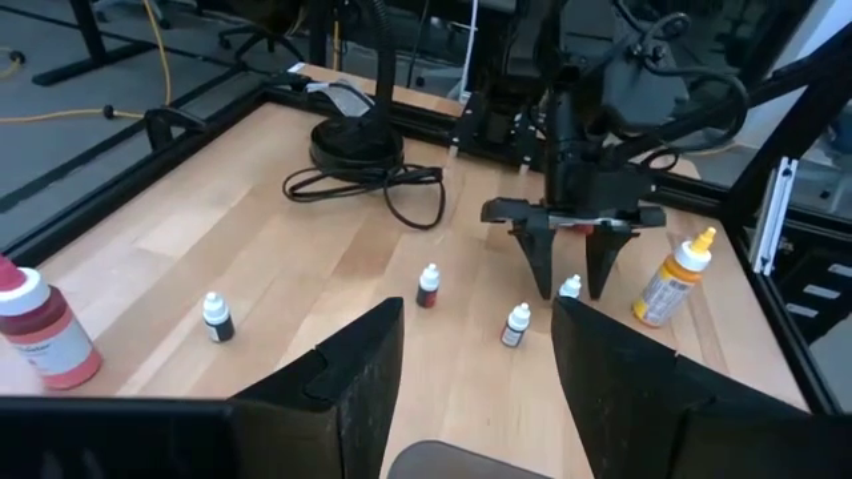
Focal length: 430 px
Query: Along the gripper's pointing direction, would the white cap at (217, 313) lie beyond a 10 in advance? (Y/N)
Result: N
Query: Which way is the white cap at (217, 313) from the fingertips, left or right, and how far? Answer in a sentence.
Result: To be in line with the white cap at (217, 313), the fingertips should slide 17.7 cm left.
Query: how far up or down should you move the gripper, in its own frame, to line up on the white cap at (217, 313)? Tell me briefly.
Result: Move 11.1 cm down.
